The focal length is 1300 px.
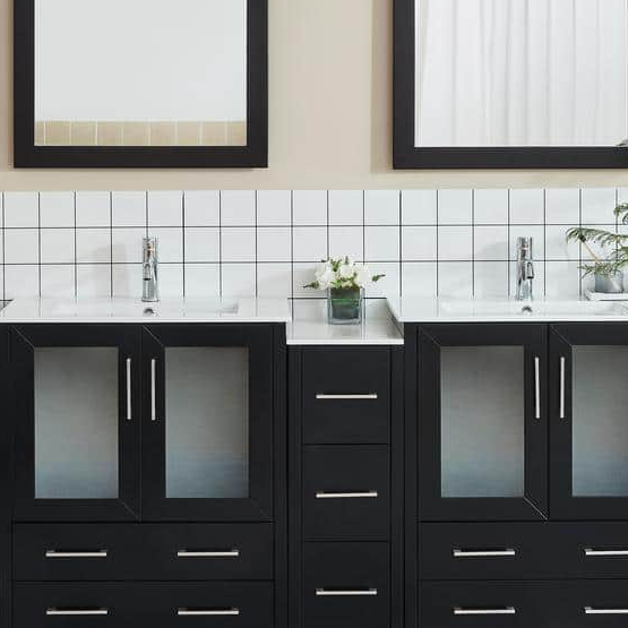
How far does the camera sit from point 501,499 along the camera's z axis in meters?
3.27

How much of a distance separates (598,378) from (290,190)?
1.00 meters

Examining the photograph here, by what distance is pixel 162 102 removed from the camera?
3.59 metres

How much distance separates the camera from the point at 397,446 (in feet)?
10.7

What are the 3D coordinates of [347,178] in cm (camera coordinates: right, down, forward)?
(9, -38, 364)

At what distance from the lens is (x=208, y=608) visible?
3.27m

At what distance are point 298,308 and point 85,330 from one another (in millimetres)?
702

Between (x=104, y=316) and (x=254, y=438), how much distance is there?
0.48 metres

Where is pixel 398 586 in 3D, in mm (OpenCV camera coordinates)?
(214, 688, 3278)

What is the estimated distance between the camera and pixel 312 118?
3.63m

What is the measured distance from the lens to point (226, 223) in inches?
143

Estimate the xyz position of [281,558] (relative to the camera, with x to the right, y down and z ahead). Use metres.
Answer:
(-0.08, 0.61, 3.26)

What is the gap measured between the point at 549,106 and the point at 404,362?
90 cm

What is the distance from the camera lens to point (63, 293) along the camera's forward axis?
11.9 feet

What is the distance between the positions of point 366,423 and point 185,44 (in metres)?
1.18

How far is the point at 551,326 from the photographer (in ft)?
10.6

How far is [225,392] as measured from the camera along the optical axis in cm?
325

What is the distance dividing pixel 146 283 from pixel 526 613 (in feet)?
4.37
